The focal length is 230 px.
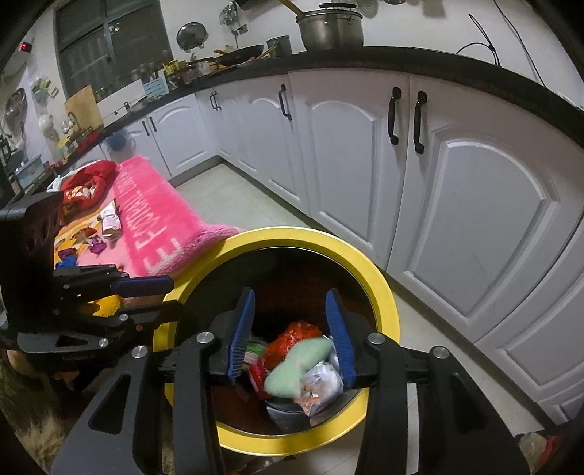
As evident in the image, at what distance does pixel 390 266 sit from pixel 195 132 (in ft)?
5.41

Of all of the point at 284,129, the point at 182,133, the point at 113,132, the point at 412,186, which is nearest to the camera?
the point at 412,186

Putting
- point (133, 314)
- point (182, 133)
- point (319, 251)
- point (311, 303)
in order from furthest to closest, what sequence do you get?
point (182, 133) → point (311, 303) → point (319, 251) → point (133, 314)

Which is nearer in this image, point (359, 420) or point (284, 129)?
point (359, 420)

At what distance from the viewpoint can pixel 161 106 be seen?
123.8 cm

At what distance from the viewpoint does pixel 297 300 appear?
38.2cm

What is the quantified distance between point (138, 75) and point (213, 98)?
3.902 ft

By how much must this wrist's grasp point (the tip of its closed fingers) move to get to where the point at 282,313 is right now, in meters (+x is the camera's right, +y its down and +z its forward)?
(-0.016, 0.105, 0.285)

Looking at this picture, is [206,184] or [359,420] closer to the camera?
[359,420]

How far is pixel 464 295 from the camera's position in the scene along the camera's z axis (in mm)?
424

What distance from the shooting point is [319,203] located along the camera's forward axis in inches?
32.33

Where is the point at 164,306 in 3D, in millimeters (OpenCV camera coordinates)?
(-95, 51, 145)

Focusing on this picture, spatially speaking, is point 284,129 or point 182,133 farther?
point 182,133

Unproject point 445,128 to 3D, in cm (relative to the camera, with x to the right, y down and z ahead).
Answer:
(27.6, -19.7, 29.1)

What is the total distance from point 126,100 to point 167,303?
7.569 feet

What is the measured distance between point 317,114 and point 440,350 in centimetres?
63.1

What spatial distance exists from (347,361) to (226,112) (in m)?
1.32

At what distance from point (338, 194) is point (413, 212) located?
0.916 ft

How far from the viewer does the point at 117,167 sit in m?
0.62

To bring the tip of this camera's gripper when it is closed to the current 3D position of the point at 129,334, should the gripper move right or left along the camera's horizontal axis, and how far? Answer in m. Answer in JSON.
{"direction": "left", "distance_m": 0.110}

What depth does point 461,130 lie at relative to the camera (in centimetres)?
26.4

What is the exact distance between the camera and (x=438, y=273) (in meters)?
0.48

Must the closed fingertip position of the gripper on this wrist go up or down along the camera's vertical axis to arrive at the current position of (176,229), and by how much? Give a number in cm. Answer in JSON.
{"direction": "up", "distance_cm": 5.1}

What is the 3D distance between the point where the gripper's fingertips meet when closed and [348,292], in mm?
162

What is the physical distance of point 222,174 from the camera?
5.422 feet

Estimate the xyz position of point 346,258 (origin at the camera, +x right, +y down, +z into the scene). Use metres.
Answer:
(0.066, 0.022, 0.257)

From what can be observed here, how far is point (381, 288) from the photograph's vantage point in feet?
0.72
